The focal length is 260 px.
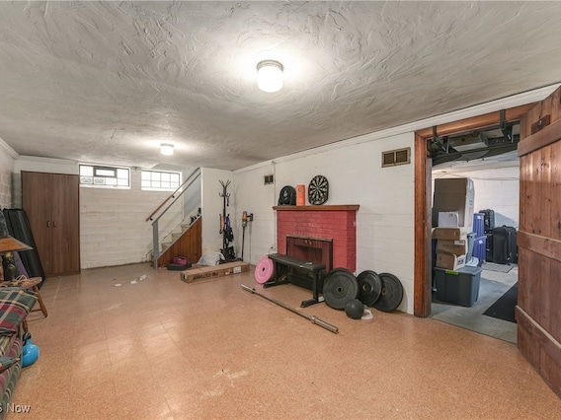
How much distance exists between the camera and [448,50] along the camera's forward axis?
169 cm

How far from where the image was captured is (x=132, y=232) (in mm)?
6567

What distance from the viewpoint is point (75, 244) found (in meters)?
5.41

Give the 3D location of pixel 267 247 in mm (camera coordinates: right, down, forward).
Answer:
(-285, 862, 5824)

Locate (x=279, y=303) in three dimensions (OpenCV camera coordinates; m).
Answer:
(-0.01, 1.29, 3.53)

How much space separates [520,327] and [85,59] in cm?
425

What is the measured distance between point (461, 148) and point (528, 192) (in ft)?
5.11

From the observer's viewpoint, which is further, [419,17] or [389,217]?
[389,217]

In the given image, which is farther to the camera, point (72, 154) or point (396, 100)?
point (72, 154)

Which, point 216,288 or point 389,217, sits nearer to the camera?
point 389,217

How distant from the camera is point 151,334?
2.78 meters

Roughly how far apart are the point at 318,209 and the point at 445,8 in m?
3.06

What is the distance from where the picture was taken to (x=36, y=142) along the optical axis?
13.7ft

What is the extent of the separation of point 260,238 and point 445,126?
14.1 ft

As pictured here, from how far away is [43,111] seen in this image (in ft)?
9.48

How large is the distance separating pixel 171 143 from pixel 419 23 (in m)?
3.74

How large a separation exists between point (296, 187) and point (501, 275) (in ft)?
15.6

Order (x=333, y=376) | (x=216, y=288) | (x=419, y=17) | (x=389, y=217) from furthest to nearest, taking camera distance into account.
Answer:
(x=216, y=288), (x=389, y=217), (x=333, y=376), (x=419, y=17)

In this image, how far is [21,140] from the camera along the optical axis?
406cm

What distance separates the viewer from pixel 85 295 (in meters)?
4.13

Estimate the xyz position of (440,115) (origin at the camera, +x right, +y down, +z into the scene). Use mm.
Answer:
(1844, -1080, 2851)

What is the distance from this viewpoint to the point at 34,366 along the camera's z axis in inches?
88.7

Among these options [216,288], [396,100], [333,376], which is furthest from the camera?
[216,288]
